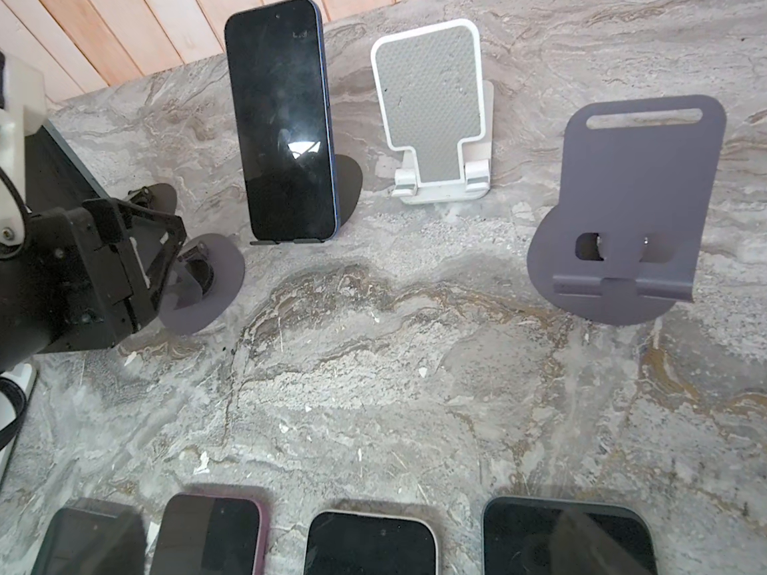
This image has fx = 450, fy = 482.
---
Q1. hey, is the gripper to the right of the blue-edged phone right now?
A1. yes

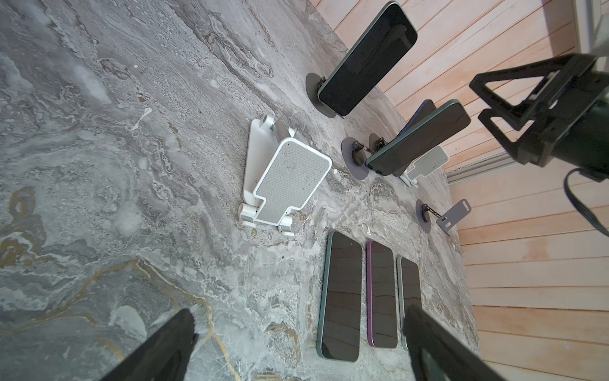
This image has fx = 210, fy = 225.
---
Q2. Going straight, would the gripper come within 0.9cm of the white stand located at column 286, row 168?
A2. no

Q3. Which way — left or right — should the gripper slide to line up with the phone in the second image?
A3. right

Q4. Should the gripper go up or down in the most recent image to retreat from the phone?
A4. down

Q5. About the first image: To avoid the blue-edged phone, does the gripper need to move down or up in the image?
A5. down

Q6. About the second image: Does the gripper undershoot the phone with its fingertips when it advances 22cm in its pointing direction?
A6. yes

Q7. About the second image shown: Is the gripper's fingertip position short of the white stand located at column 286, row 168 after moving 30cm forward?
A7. no

